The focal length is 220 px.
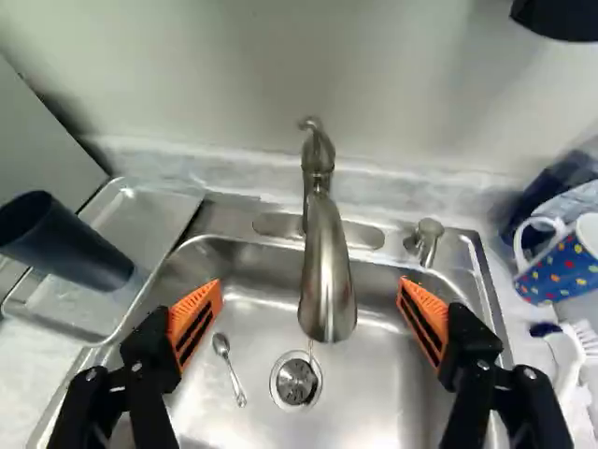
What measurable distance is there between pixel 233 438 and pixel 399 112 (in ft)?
2.164

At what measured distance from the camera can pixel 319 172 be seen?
303mm

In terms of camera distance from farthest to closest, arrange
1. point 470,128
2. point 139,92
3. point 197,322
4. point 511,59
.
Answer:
point 139,92
point 470,128
point 511,59
point 197,322

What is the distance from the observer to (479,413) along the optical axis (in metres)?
0.084

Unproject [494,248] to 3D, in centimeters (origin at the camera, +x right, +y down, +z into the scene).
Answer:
(34.9, 3.0, 41.5)

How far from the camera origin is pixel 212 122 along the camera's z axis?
0.411 m

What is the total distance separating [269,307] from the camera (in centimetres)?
56.4

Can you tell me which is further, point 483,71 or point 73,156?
point 73,156

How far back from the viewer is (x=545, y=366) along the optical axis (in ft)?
1.044

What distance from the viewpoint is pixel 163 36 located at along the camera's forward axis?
31.2 centimetres

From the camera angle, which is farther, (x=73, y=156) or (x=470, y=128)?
(x=73, y=156)

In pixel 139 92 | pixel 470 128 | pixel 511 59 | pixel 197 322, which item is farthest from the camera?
pixel 139 92

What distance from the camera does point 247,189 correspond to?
1.631 feet

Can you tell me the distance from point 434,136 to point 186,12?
15.48 inches

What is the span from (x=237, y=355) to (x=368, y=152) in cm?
51.6

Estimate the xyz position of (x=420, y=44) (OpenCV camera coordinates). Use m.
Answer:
(0.139, -0.231, 0.270)

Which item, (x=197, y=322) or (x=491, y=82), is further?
(x=491, y=82)

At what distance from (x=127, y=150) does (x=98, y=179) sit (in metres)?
0.088

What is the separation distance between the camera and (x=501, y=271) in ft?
1.279

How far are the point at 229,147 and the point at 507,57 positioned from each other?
0.443 m

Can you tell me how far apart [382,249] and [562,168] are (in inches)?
12.69

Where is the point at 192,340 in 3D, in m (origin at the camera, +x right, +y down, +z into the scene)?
(-0.072, 0.067, 0.138)

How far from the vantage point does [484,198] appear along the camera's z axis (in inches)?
15.92
